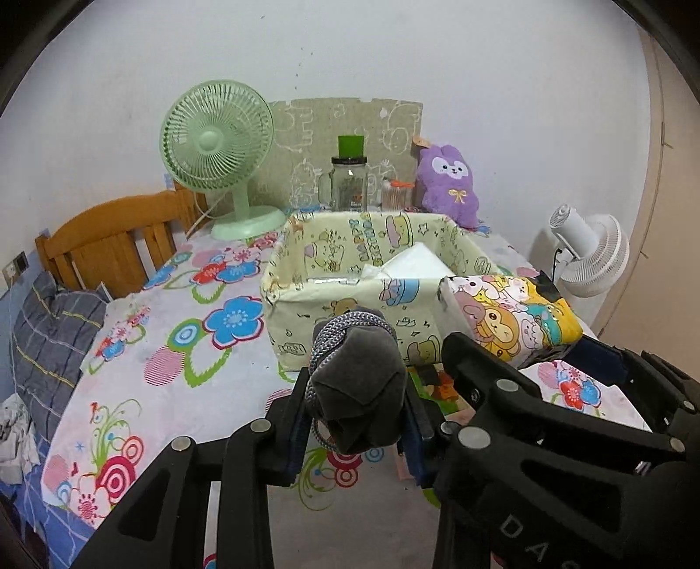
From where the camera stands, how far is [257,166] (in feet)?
1.371

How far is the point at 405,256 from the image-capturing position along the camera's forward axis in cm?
26.2

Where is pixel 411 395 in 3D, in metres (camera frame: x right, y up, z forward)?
(0.022, -0.032, 0.093)

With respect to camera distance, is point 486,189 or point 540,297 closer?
point 540,297

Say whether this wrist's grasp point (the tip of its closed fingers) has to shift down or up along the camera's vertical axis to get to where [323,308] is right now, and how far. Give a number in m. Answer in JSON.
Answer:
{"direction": "up", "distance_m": 0.033}

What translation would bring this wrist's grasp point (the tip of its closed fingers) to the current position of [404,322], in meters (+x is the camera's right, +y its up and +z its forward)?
(0.041, 0.022, 0.078)

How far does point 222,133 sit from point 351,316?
0.420 m

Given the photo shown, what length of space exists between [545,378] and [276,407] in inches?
10.74

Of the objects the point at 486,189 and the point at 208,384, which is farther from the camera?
the point at 486,189

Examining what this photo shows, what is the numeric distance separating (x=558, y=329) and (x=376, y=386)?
96 mm

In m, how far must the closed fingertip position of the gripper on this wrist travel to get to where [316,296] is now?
0.071

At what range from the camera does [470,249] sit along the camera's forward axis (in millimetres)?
247

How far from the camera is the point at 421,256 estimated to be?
25.4 centimetres

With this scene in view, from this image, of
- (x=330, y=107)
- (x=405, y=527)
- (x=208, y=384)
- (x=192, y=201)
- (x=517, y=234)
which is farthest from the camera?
(x=517, y=234)

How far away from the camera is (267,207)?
0.594 metres

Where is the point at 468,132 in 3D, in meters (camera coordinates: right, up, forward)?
(0.299, 0.448, 0.545)

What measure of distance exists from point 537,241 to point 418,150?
522 mm

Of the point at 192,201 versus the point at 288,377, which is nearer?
the point at 288,377

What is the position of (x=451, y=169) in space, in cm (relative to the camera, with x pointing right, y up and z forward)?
(22.2, 30.7, 52.2)

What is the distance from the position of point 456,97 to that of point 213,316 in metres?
0.713

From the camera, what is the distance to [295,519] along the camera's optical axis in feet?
0.455

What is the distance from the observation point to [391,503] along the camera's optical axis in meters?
0.150

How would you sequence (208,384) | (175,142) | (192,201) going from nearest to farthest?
(208,384), (175,142), (192,201)

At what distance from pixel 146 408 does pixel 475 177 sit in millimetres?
823

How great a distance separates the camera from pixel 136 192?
0.542 metres

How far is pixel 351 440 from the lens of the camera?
89 mm

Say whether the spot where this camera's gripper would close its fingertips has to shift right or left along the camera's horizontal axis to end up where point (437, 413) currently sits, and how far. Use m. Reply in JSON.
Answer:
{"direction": "right", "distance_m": 0.028}
